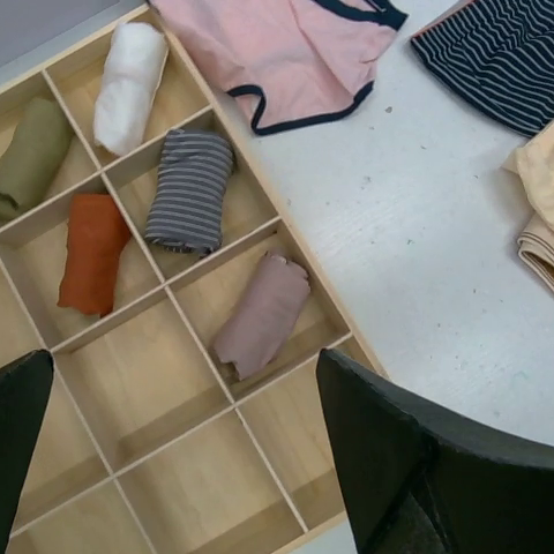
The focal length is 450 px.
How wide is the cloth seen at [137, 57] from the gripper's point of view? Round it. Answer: 0.05 m.
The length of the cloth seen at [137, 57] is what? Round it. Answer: 0.11 m.
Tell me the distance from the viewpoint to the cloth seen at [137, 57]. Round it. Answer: 0.38 m.
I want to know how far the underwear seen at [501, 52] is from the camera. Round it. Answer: 0.41 m.
